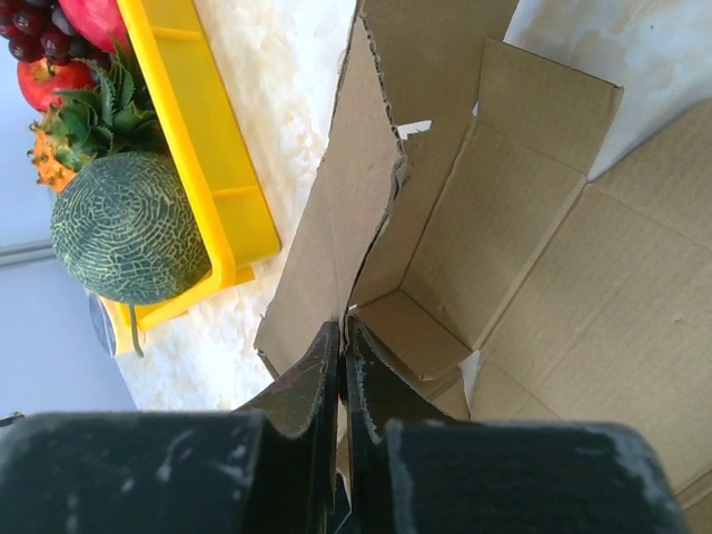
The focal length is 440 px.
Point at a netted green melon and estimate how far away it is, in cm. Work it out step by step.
Position in the image: (127, 239)
Opposite edges: (81, 170), (184, 290)
Apparent size = √((184 - 81)² + (290 - 170)²) = 158 px
Real size ≈ 11.1 cm
Depth = focal length × real size / apparent size = 440 × 11.1 / 158 = 30.9 cm
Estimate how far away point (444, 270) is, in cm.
23.0
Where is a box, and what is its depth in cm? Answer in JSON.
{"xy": [465, 234], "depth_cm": 21.6}
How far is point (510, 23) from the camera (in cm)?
18.2
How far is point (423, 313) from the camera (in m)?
0.24
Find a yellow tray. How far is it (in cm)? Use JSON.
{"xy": [167, 33], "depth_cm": 30.3}
